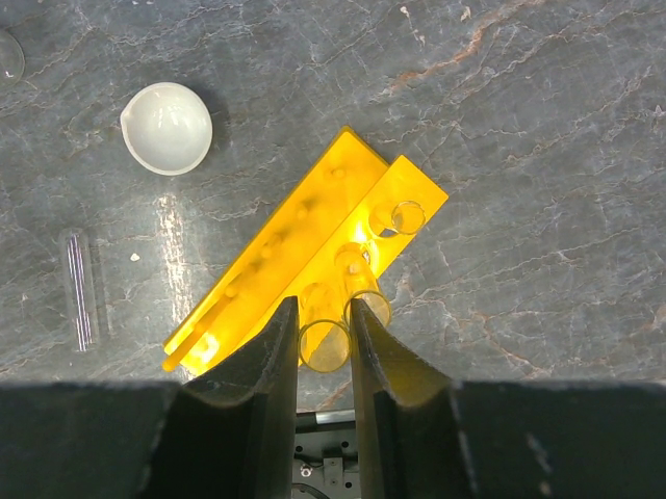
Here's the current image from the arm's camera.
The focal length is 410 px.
Which half of the photo could be discarded by mistake without losing the small white domed dish at (164, 120), right or left?
right
Compared with the spot now at the image centre, does the small white domed dish at (164, 120) slip out of the picture earlier or later when the camera turns right?
earlier
With the camera turning leftward, would whatever is at the centre of the current view leave the shot earlier or later than the test tube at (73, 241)?
earlier
